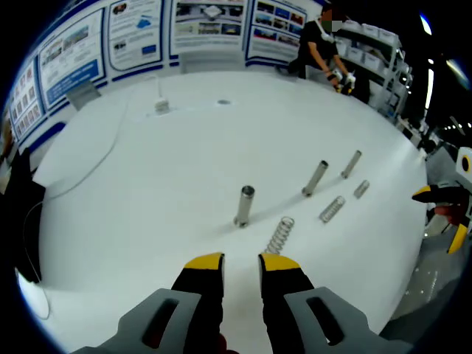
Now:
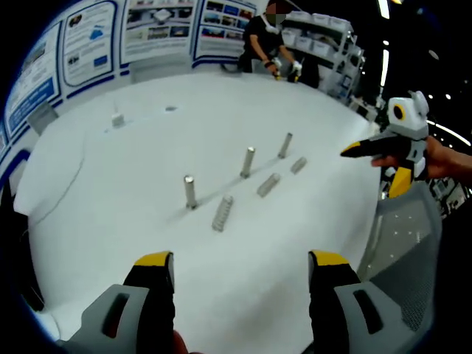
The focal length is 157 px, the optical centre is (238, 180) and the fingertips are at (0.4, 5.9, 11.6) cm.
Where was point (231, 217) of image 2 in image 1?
[289, 243]
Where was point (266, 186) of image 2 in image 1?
[330, 211]
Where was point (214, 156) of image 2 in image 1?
[273, 165]
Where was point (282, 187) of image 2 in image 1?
[346, 214]
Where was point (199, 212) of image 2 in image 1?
[250, 231]
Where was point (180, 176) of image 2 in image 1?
[231, 185]
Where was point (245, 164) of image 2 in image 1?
[313, 180]
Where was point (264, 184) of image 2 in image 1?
[328, 208]
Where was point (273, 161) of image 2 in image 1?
[337, 181]
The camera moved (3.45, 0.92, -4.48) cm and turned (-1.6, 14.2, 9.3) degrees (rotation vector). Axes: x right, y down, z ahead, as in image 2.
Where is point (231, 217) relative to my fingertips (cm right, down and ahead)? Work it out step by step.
In image 1: (289, 243)
Lens distortion: too large to triangulate
Depth ≈ 21.4 cm
Right of the camera = (x − centre x) × depth ÷ focal length = (231 − 238) × 21.4 ÷ 157 = -1.0 cm
Down from the camera = (y − centre y) × depth ÷ focal length = (217 − 180) × 21.4 ÷ 157 = 5.0 cm
From the fingertips = (right, down, depth) − fingertips = (-1.0, 5.0, 21.4) − (0.4, 5.9, 11.6) = (-1.4, -0.9, 9.8) cm
Between the fingers? no
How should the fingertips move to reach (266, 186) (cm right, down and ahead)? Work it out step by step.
In image 1: (330, 211)
Lens distortion: too large to triangulate
Depth ≈ 25.2 cm
Right of the camera = (x − centre x) × depth ÷ focal length = (266 − 238) × 25.2 ÷ 157 = 4.5 cm
Down from the camera = (y − centre y) × depth ÷ focal length = (186 − 180) × 25.2 ÷ 157 = 1.0 cm
From the fingertips = (right, down, depth) − fingertips = (4.5, 1.0, 25.2) − (0.4, 5.9, 11.6) = (4.1, -4.9, 13.6) cm
Between the fingers? no
